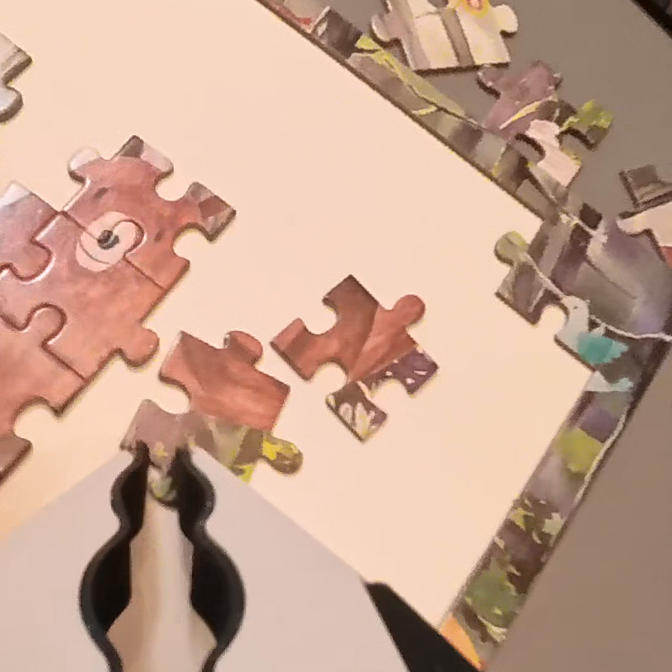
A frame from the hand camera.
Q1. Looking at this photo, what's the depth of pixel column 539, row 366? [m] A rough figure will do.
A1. About 0.20 m.

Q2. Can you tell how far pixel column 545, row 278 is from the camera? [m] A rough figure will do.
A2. About 0.22 m.

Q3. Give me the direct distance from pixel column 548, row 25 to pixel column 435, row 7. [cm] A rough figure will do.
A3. About 4 cm.

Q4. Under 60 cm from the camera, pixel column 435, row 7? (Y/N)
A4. Y.

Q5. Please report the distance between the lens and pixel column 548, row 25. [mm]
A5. About 262 mm.

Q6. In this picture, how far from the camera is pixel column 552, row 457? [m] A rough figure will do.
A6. About 0.19 m.

